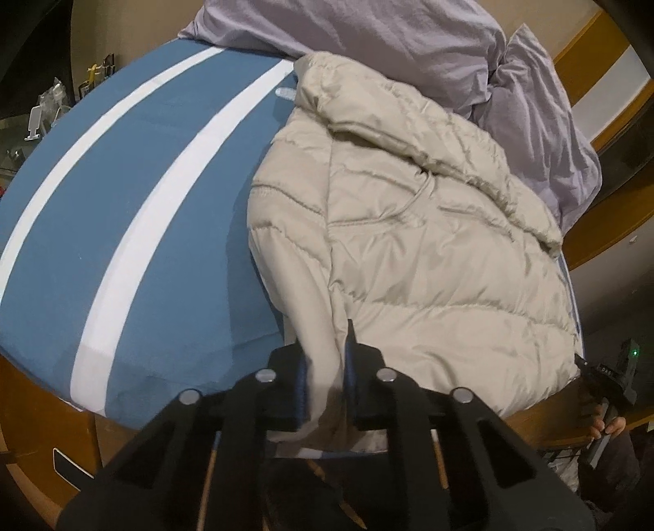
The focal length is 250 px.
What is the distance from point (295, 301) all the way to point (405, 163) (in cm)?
19.2

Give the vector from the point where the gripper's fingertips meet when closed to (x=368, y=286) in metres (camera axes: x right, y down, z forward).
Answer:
(0.025, -0.023, 0.015)

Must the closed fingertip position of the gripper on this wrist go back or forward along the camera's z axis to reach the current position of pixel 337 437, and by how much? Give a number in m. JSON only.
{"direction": "back", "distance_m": 0.034}

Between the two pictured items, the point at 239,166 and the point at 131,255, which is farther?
the point at 239,166

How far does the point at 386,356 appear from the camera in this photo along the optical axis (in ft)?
0.42

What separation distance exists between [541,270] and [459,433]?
339 millimetres

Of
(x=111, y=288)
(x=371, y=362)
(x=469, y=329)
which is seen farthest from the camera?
(x=469, y=329)

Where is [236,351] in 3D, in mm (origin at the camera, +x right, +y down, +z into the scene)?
(-50, 48, 130)

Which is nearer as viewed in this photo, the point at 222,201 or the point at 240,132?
the point at 222,201

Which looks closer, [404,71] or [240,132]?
[240,132]

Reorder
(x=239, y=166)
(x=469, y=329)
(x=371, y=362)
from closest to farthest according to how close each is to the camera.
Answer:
(x=371, y=362) < (x=469, y=329) < (x=239, y=166)

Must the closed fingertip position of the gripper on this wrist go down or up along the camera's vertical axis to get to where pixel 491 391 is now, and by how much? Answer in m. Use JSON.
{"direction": "down", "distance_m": 0.044}

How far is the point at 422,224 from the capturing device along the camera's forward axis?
0.17 m

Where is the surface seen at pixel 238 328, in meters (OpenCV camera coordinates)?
(-0.050, 0.036, 0.135)

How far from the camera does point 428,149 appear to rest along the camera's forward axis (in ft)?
0.73

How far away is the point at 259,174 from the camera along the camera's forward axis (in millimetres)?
153

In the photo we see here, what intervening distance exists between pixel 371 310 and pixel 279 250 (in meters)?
0.06

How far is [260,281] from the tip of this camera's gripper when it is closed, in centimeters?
5.3

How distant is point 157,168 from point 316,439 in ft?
0.69

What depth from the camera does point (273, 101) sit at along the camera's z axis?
241 millimetres

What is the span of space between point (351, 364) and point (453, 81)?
1.768 ft

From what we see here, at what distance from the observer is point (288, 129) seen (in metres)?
0.19

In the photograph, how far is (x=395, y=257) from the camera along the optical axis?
158 mm

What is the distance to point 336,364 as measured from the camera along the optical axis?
0.10 meters

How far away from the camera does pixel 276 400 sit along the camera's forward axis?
0.229ft

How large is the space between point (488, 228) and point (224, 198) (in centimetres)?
23.9

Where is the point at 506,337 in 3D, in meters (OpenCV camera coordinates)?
(0.153, 0.060, 0.166)
